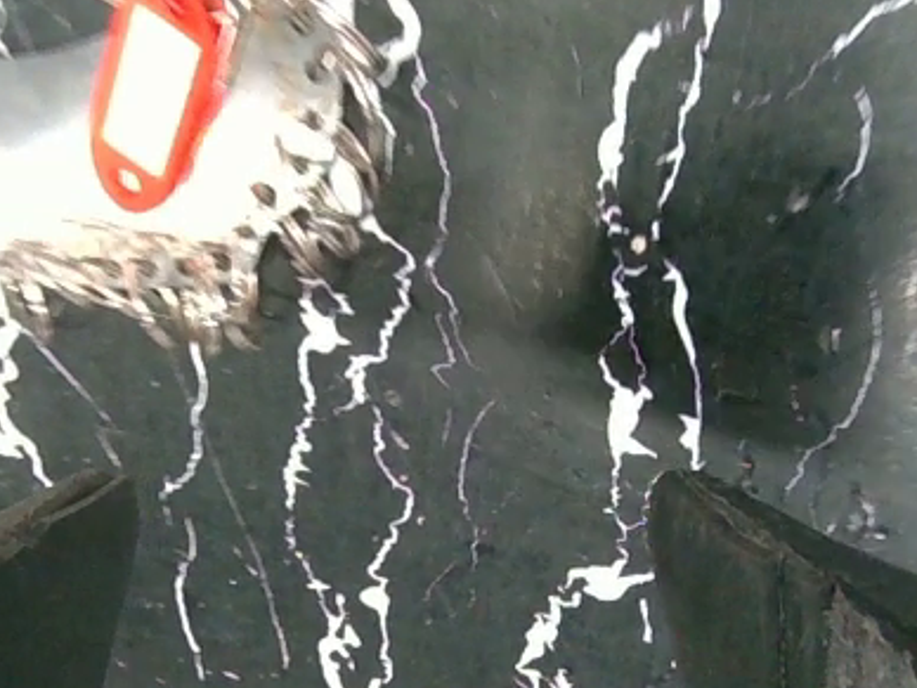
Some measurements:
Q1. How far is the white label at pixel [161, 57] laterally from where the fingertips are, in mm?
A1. left: 38 millimetres

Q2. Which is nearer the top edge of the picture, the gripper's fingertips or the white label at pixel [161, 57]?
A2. the white label at pixel [161, 57]

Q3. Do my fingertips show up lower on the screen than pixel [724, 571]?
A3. no

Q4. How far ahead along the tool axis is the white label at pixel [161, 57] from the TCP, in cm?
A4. about 7.6 centimetres

